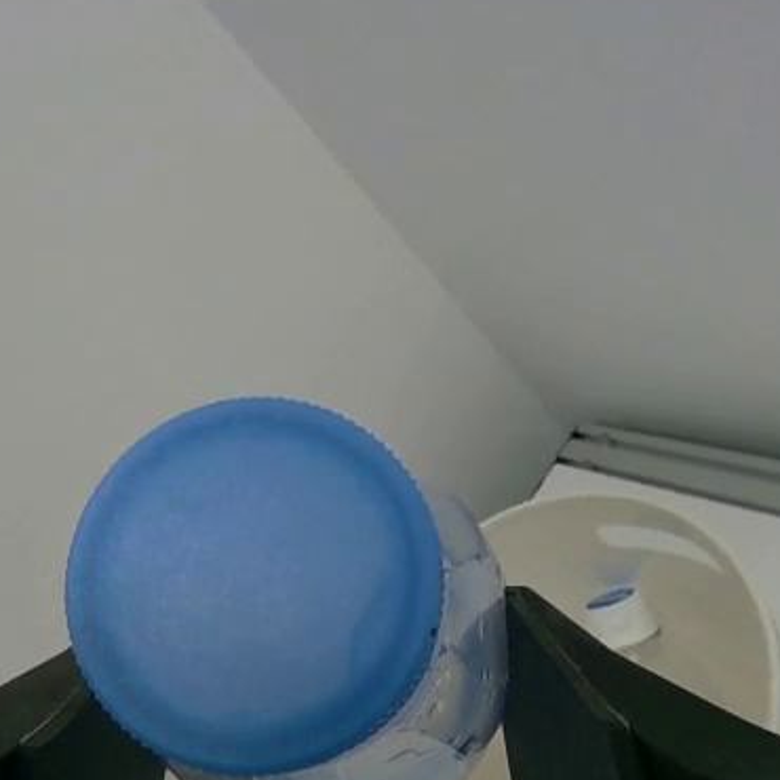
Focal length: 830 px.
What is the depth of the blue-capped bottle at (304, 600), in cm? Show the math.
Actual size: about 3.7 cm
Opposite edges: (174, 770), (406, 470)
Size in pixels = sqrt((406 - 174)^2 + (770 - 470)^2) = 379 px
Depth = focal length * actual size / size in pixels = 830 * 3.7 / 379 = 8.1 cm
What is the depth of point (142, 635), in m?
0.080
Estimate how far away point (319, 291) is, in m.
0.715
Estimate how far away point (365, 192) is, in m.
0.701
